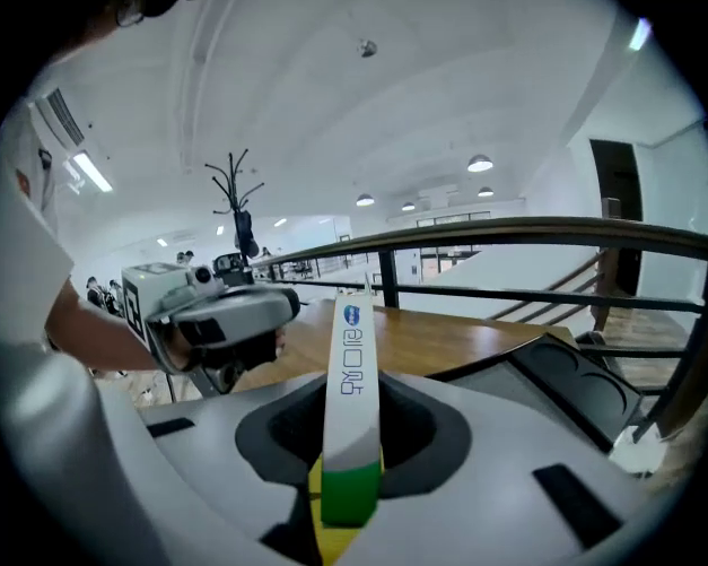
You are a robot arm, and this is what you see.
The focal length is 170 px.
For point (277, 133) versus point (436, 150), the deeper object is point (436, 150).
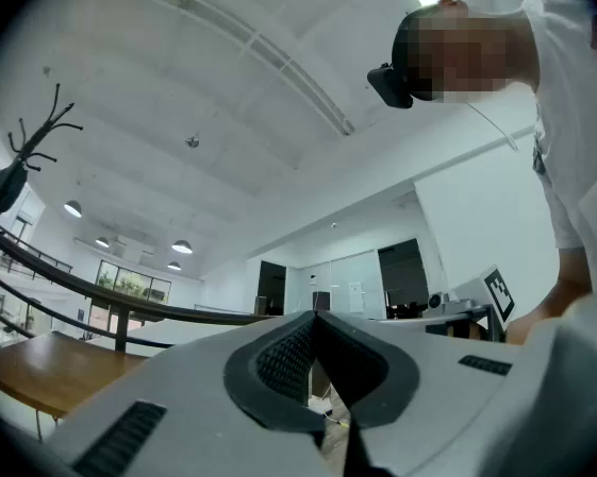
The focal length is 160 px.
For point (205, 233) versus point (288, 116), the deeper object is point (205, 233).
